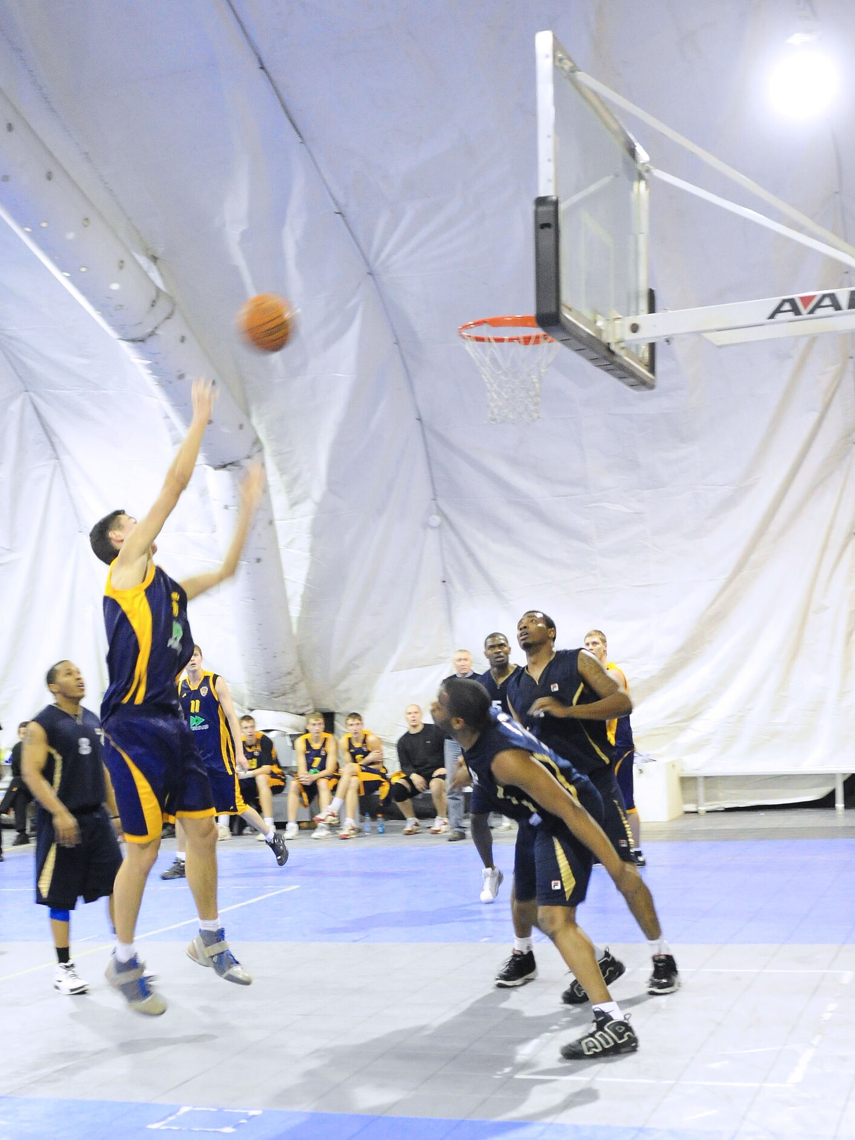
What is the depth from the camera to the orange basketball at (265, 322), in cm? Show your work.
Edge pixels: (265, 292), (265, 352)
Actual size parallel to the image plane ≈ 31.5 cm
Size in the image = 352 - 292 = 60 px
Focal length ≈ 1230 px
Distance from the camera = focal length · actual size / size in the image = 1230 · 31.5 / 60 = 645.8 cm
